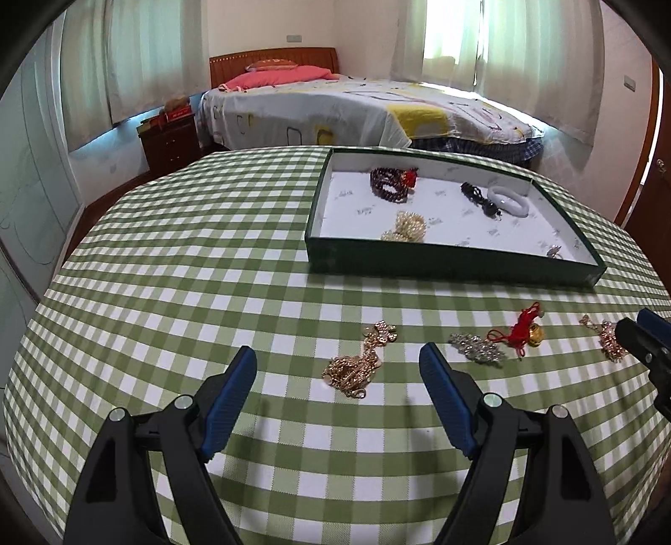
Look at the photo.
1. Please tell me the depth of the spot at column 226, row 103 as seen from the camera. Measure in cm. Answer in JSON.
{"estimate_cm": 121.5}
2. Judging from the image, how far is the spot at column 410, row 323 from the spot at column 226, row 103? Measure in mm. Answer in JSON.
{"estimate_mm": 1650}
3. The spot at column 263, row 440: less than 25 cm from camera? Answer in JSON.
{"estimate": true}
